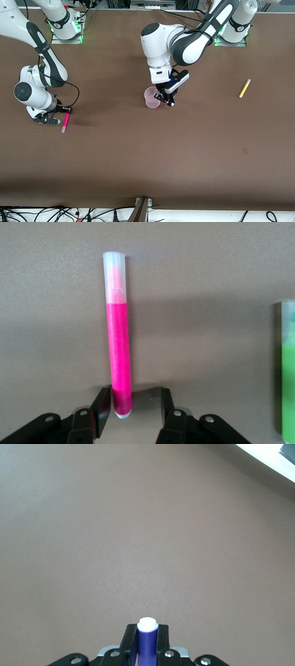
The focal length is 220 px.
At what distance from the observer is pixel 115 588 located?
13.71 inches

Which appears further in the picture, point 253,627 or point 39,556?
point 39,556

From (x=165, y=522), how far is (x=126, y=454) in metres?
0.184

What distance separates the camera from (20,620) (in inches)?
12.79

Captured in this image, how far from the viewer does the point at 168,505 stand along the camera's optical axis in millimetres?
416

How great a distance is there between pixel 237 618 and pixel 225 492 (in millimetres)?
252

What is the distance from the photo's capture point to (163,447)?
478 mm

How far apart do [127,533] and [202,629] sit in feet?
0.668

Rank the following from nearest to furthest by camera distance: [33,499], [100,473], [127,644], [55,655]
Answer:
[127,644] < [55,655] < [33,499] < [100,473]

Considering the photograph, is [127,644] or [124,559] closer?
[127,644]

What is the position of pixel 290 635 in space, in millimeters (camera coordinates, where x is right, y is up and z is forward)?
(227, -126, 325)

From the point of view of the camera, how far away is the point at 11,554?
36.6cm

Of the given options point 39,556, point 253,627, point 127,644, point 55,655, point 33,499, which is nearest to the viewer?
point 127,644

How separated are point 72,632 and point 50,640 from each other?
0.104 ft

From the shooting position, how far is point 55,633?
31.9cm

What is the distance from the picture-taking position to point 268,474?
1.510ft

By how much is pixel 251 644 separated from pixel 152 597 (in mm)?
169

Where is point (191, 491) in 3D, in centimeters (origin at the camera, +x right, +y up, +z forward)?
(8.8, 12.7, 43.2)

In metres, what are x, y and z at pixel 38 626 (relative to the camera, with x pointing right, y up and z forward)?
(-0.159, -0.104, 0.322)

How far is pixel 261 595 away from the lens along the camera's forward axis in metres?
0.350

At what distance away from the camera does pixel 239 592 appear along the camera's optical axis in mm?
350

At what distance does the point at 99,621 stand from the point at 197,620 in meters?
0.149

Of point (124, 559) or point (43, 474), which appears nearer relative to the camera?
point (124, 559)
